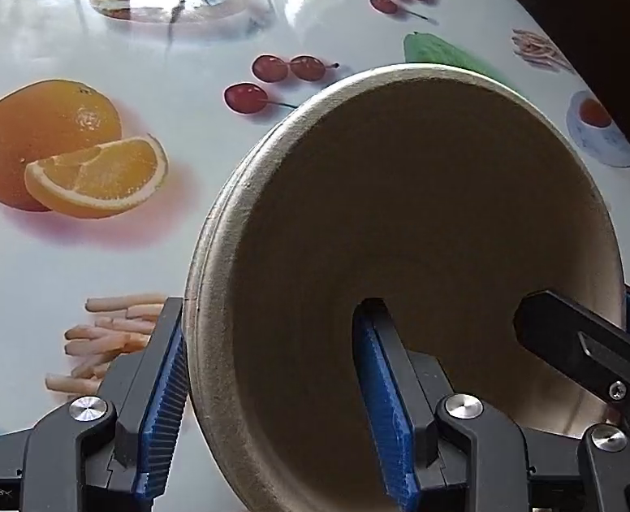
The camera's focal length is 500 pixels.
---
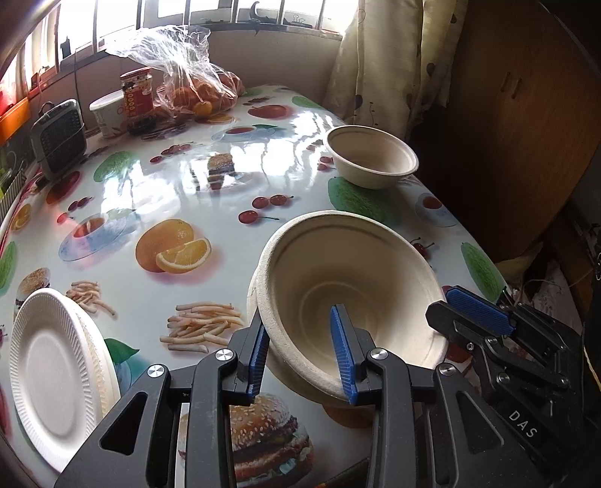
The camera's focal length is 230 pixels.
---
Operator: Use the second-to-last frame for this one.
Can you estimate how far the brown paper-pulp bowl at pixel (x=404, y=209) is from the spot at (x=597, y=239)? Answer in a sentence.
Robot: From the spot at (x=597, y=239) to the brown paper-pulp bowl at pixel (x=404, y=209) it is 64 mm.
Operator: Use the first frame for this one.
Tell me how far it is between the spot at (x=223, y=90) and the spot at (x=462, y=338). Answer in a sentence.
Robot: A string stretched from the spot at (x=223, y=90) to the spot at (x=462, y=338) would measure 145 mm.
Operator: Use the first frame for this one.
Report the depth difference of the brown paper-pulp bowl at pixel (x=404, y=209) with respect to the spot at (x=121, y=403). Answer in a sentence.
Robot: Subtracting the depth of the spot at (x=121, y=403) from that of the brown paper-pulp bowl at pixel (x=404, y=209) gives 66 mm.
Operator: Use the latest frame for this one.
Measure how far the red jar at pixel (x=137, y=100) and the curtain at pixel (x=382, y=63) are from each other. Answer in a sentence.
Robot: The distance separating the red jar at pixel (x=137, y=100) and the curtain at pixel (x=382, y=63) is roughly 558 mm.
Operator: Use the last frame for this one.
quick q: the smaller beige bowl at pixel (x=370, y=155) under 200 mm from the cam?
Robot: no
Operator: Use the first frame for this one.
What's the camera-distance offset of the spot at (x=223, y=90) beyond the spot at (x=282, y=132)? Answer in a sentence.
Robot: Compared with the spot at (x=282, y=132), the spot at (x=223, y=90) is farther from the lens by 107 mm.
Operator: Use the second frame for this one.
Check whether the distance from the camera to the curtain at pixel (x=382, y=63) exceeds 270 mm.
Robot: yes
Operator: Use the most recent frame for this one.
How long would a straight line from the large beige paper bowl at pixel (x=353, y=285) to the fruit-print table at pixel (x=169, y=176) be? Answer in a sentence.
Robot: Going straight from the large beige paper bowl at pixel (x=353, y=285) to the fruit-print table at pixel (x=169, y=176) covers 260 mm.
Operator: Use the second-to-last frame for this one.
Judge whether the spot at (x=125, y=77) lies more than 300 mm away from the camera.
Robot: no
